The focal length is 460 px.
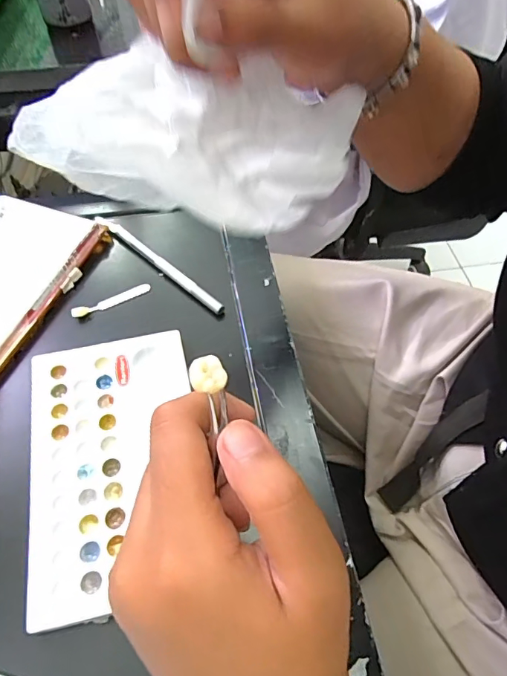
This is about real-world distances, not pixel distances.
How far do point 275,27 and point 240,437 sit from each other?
0.143m

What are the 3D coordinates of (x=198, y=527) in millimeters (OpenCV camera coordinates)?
(-15, 52, 127)

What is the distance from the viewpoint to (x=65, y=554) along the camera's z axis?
22.8 centimetres

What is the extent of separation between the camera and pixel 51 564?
0.740 feet

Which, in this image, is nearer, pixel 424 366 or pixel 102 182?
pixel 102 182

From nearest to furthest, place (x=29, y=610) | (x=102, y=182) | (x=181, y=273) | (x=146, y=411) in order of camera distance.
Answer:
(x=29, y=610)
(x=102, y=182)
(x=146, y=411)
(x=181, y=273)

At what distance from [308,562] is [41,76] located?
0.422 meters

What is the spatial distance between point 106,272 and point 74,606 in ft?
0.716

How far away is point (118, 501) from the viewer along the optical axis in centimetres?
24.4

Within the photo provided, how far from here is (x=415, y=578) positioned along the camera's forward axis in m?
0.366

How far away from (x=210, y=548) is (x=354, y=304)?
32.6 cm

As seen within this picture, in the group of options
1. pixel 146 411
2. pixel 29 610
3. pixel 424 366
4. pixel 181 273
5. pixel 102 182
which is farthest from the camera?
pixel 424 366

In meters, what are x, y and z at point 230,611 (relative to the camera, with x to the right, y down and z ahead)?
(-0.006, 0.073, 0.124)

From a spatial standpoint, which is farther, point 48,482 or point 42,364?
point 42,364

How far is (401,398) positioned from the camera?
401 millimetres

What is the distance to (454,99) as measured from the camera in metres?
0.273

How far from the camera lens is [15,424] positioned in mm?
279

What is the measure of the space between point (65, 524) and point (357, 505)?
331 mm

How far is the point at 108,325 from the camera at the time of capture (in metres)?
0.324

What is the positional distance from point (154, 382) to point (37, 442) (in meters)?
0.072

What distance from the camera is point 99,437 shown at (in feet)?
0.864

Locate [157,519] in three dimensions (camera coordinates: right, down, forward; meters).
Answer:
(-0.027, 0.051, 0.130)

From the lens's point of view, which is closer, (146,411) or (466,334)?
(146,411)
